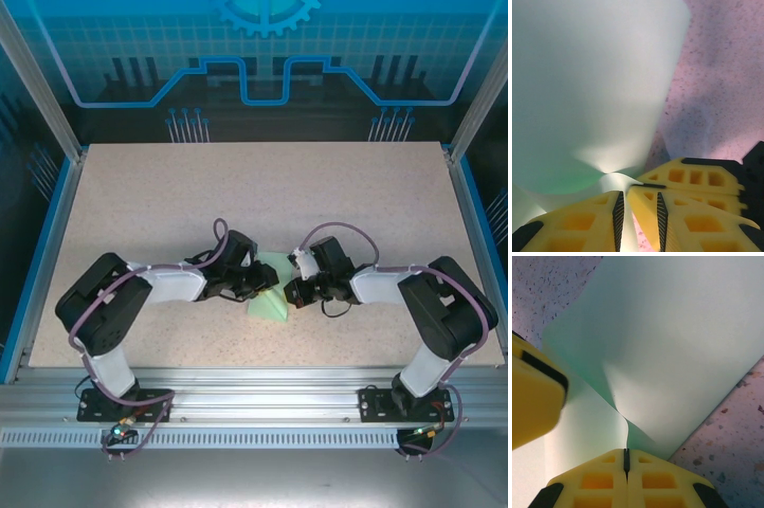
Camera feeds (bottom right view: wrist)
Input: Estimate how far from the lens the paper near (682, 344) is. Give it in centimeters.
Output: around 9.0 cm
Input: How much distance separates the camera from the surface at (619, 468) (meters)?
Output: around 0.072 m
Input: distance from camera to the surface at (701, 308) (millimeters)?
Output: around 87 mm
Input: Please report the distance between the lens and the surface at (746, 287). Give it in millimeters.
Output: around 81 mm
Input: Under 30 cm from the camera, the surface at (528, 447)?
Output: yep
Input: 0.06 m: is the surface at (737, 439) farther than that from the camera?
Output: yep
